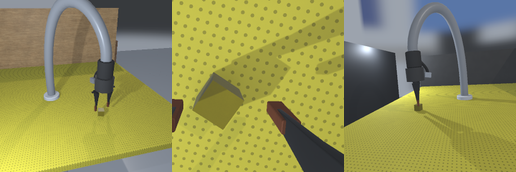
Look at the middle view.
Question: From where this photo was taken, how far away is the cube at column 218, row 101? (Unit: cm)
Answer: approximately 12.5 cm

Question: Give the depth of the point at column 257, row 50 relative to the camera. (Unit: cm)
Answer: approximately 14.9 cm

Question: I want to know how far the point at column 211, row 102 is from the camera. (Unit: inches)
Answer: approximately 4.9 in

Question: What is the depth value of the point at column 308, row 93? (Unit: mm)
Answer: approximately 172 mm

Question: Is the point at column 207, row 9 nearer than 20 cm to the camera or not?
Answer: yep

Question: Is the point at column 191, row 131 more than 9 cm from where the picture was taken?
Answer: yep

